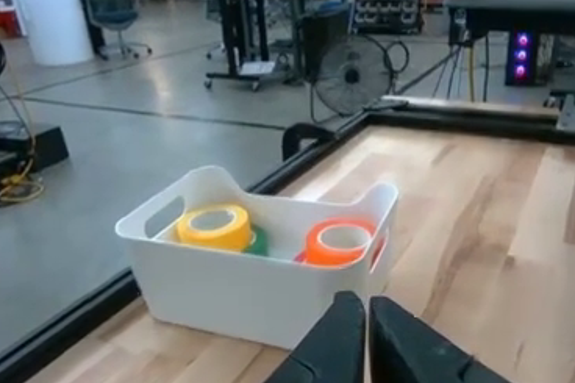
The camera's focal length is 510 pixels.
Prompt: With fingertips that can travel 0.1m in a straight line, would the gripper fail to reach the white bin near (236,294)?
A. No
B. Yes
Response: B

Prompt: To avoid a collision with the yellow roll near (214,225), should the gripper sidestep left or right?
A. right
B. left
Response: A

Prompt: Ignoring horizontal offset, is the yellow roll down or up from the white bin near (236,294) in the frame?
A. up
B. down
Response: A

